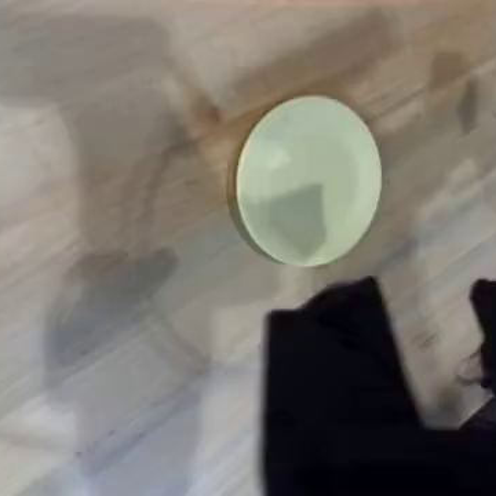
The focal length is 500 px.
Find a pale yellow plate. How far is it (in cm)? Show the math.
Pixel: (307, 172)
Endpoints: (308, 97), (308, 266)
Size in pixels = 266 − 97 = 169 px
Actual size ≈ 11.7 cm
Distance = focal length × actual size ÷ size in pixels = 500 × 11.7 ÷ 169 = 34.6 cm
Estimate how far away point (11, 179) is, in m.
0.259
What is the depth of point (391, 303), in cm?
41.5
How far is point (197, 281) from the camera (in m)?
0.324
